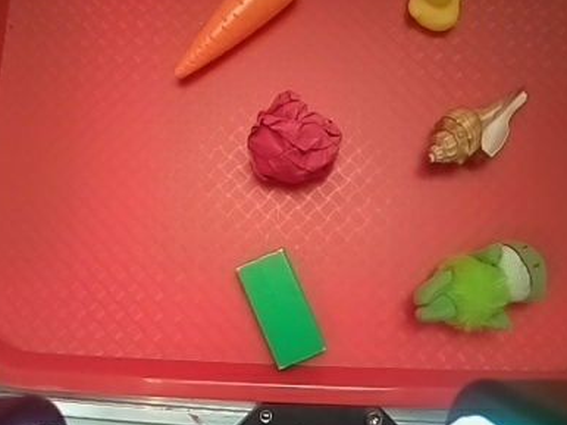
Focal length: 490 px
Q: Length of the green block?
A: Tip to tip, the green block measures about 66 millimeters.
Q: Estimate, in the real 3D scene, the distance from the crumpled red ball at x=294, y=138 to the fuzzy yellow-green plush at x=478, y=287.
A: Measured point to point, the crumpled red ball and the fuzzy yellow-green plush are 132 millimeters apart.
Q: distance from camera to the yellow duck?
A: The camera is separated from the yellow duck by 302 millimeters.
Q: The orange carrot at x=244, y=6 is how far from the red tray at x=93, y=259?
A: The red tray and the orange carrot sit about 186 millimeters from each other.
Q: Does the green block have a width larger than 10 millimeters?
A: yes
